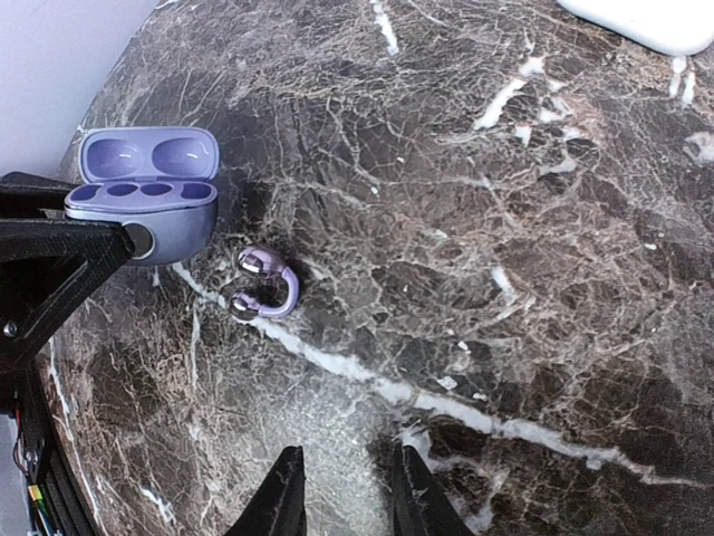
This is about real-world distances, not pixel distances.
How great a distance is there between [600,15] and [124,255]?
193 mm

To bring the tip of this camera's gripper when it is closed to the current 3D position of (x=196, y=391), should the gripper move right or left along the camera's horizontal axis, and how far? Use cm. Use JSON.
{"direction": "left", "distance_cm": 6.5}

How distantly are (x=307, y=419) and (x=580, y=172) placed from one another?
0.389 feet

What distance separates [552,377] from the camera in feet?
0.30

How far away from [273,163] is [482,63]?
95 mm

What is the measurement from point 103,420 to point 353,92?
0.23 meters

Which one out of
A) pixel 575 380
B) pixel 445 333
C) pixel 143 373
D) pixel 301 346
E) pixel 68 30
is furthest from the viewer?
pixel 68 30

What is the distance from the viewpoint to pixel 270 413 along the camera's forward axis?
13.1 centimetres

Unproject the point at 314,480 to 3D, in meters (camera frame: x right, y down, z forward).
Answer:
(-0.011, 0.072, 0.117)

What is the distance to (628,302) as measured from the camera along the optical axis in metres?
0.08

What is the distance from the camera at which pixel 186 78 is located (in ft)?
0.73

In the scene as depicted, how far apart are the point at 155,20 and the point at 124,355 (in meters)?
0.34

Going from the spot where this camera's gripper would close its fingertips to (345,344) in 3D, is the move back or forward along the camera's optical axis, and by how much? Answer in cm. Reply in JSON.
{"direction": "forward", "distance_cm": 2.9}

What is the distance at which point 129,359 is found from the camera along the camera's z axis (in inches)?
7.17

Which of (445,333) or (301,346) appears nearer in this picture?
(445,333)

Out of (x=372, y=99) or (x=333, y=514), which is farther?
(x=372, y=99)

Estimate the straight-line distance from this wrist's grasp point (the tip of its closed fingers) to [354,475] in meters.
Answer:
0.02

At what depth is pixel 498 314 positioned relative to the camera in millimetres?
102

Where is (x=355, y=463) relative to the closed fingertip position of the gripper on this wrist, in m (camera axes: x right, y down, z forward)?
(0.002, 0.010, 0.018)

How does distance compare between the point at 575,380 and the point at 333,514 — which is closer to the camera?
the point at 575,380

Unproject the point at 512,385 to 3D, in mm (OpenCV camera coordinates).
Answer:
(46, 32, 95)

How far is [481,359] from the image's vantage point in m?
0.10

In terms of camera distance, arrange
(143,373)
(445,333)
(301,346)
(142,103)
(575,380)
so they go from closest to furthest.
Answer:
(575,380) < (445,333) < (301,346) < (143,373) < (142,103)

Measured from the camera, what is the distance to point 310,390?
125 mm

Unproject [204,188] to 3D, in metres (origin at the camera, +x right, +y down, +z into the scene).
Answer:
(-0.057, -0.032, 0.145)

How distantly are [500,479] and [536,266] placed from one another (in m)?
0.06

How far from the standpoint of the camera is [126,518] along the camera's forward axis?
16.1 cm
